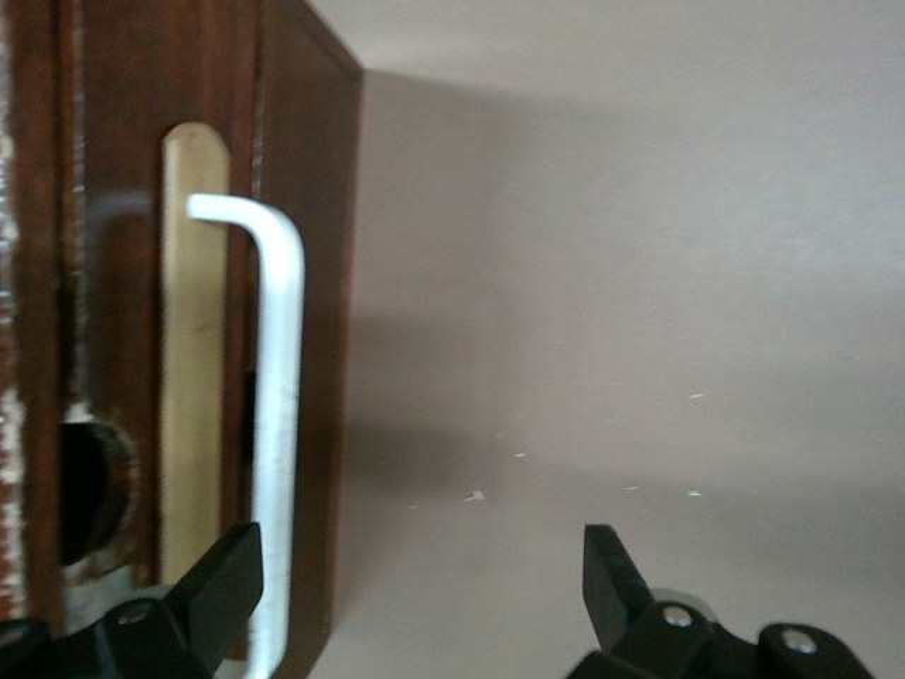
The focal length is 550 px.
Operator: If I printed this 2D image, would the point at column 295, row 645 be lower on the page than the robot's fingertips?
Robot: Yes.
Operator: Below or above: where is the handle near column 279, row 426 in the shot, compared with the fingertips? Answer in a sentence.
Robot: In the shot, the handle near column 279, row 426 is above the fingertips.
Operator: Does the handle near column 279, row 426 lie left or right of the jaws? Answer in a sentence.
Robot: To bring the tool in line with the handle near column 279, row 426, nudge it left.
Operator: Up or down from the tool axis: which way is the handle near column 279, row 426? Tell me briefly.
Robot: Move up.
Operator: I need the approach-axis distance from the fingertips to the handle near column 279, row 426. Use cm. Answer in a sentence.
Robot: Moving straight along its axis, the tool tip reaches the level of the handle near column 279, row 426 after 1.8 centimeters.
